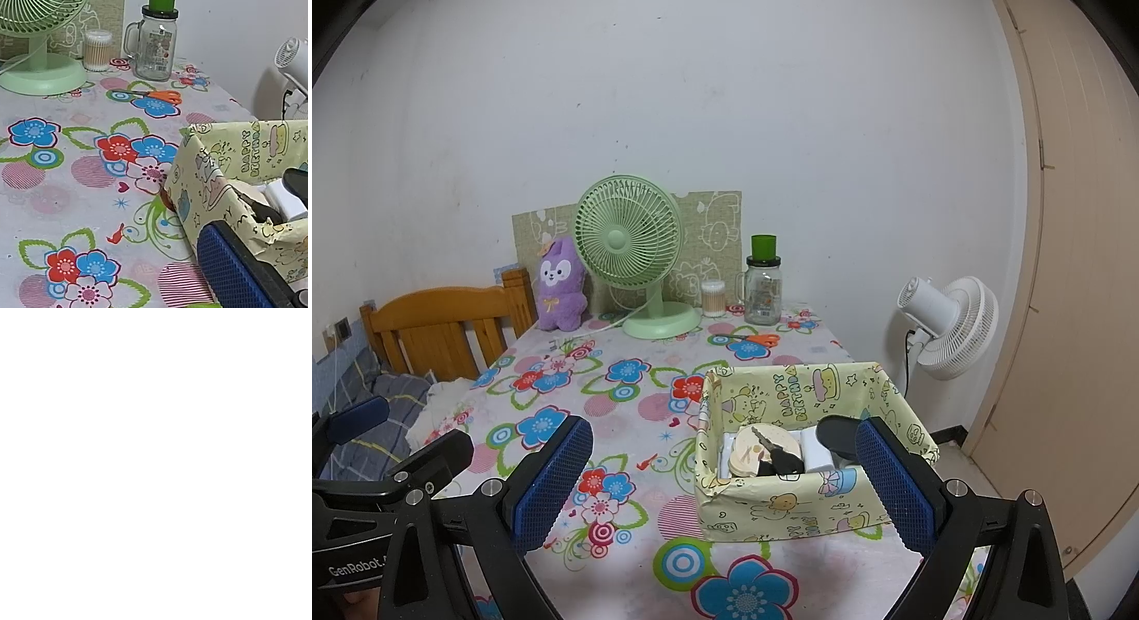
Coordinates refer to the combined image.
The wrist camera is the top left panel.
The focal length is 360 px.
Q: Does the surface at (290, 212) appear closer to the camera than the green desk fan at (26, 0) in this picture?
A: Yes.
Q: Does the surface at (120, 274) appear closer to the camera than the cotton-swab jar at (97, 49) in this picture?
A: Yes.
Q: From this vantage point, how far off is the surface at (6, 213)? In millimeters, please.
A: The camera is 356 mm from the surface at (6, 213).
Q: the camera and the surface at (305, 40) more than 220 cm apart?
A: No.
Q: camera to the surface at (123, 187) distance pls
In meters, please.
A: It's about 0.429 m away.
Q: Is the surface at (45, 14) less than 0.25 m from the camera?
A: No.
